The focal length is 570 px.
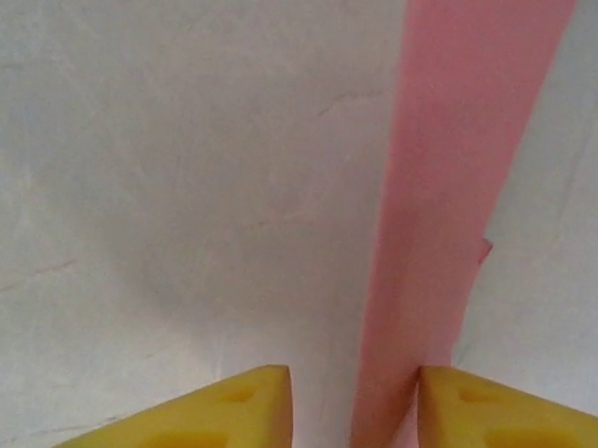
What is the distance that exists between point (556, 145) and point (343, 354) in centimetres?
7.1

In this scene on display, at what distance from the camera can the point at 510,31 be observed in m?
0.12

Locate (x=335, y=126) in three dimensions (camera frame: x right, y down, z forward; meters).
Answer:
(0.008, -0.022, 0.125)

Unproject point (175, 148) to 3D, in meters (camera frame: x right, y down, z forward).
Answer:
(-0.026, -0.016, 0.122)

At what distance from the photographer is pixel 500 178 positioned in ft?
0.43

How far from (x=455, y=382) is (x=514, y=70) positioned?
77 millimetres

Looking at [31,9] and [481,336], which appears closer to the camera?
[31,9]

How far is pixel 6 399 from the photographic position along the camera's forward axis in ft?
0.41

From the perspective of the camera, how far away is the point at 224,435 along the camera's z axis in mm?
73

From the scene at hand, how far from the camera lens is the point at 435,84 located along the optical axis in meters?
0.12

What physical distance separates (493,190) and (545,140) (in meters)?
0.02

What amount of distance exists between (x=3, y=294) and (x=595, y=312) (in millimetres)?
136

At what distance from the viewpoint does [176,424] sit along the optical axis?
0.07 m

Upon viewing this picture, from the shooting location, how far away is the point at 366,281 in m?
0.13

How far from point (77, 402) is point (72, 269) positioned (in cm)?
2.8

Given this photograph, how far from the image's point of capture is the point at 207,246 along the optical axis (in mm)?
125

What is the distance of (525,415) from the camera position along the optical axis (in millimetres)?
72

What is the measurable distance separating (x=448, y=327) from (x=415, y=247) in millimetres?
22

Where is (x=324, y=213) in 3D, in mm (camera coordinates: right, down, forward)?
(6, -3, 127)

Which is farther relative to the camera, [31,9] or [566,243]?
[566,243]
